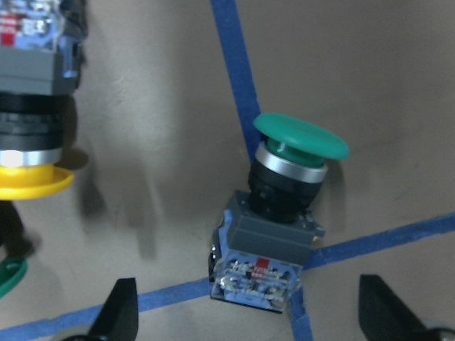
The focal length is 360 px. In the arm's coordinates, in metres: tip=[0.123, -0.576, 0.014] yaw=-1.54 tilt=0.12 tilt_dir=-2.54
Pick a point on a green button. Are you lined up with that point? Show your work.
Green button: at (282, 217)
Where the gripper would land: (244, 284)
Offset right in the picture ≈ 0.014 m
Offset up in the picture ≈ 0.034 m
Picture right, in the arm's axes = (cos(yaw), sin(yaw)) = (cos(-1.54), sin(-1.54)) = (0.031, -1.000)
Picture up, in the arm's axes = (-sin(yaw), cos(yaw)) = (1.000, 0.031)
Move = offset right × picture right + offset up × picture up = 0.014 × (0.031, -1.000) + 0.034 × (1.000, 0.031) = (0.034, -0.013) m
Goal = tip + move = (0.123, -0.576) + (0.034, -0.013) = (0.157, -0.589) m
Length of the move = √(0.034² + (-0.013)²) = 0.036 m
Lined up (within 0.02 m)? 0.036 ≥ 0.02, so no
